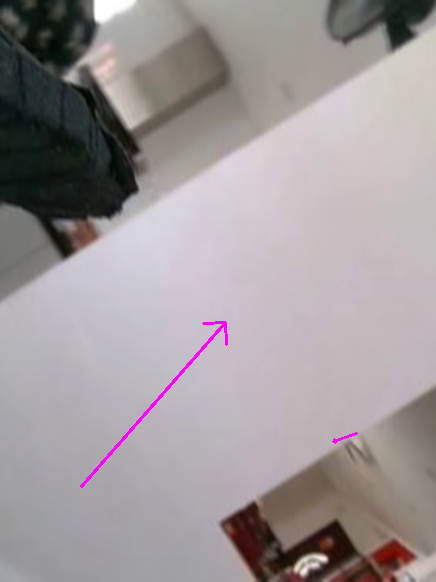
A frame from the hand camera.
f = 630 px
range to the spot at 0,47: 2.7 inches.
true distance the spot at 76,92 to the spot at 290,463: 43.0 inches.
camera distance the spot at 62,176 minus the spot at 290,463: -40.4 inches.
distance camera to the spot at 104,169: 3.7 inches.
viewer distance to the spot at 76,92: 3.4 inches.
